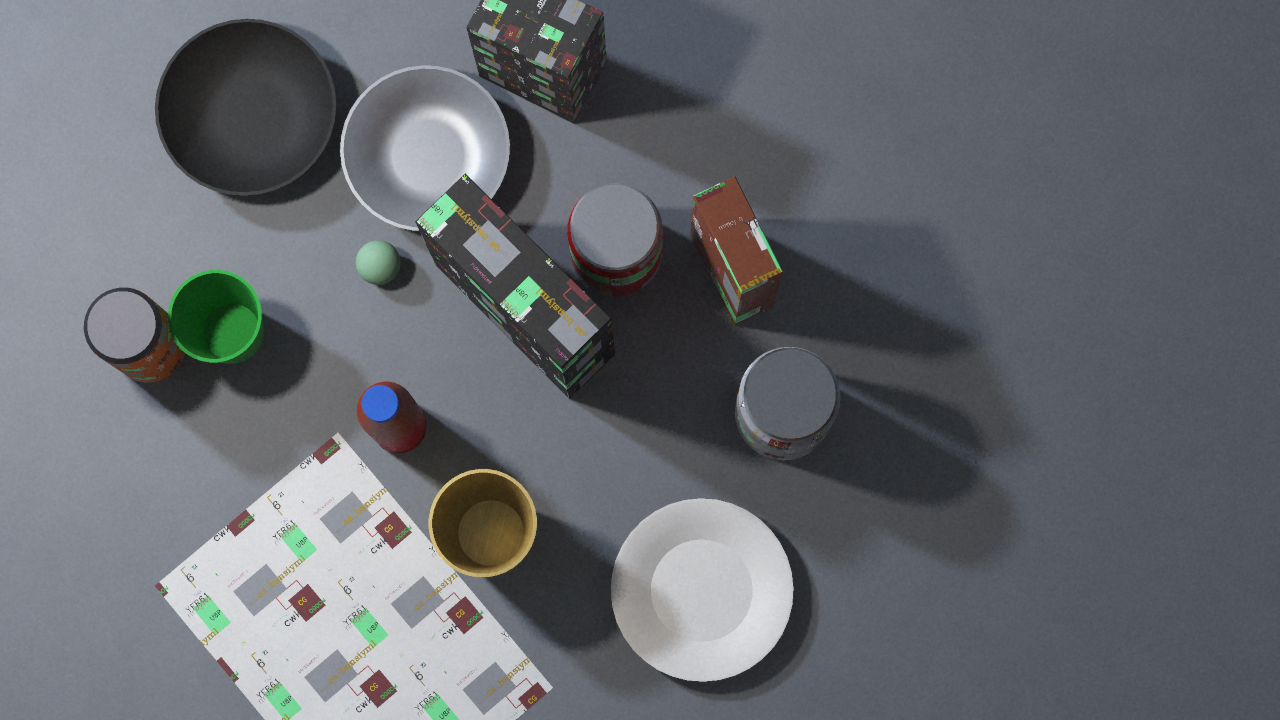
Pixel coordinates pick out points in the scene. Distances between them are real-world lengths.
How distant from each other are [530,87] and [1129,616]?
70.5 cm

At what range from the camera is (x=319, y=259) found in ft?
7.290

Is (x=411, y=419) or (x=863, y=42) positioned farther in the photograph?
(x=863, y=42)

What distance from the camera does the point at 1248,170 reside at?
2.230 m

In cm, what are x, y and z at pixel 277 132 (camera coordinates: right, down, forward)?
(-32.8, -20.6, 223.5)

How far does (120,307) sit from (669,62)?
21.34 inches

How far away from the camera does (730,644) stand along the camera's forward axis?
7.090ft

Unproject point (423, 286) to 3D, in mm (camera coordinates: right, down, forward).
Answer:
(-195, -66, 2218)

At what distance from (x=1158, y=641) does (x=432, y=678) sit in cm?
63.9

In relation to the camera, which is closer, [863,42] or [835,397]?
[835,397]

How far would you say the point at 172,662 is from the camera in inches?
85.42

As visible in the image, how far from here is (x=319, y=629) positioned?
217.3 cm

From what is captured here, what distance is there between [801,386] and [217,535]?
21.21 inches

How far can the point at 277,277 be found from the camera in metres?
2.220

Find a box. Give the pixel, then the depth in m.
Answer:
[517, 285], 2.017 m

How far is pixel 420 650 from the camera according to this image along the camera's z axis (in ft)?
7.119

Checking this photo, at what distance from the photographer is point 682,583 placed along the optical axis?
217.4cm

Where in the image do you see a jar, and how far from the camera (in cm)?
[787,403], 207.3 cm
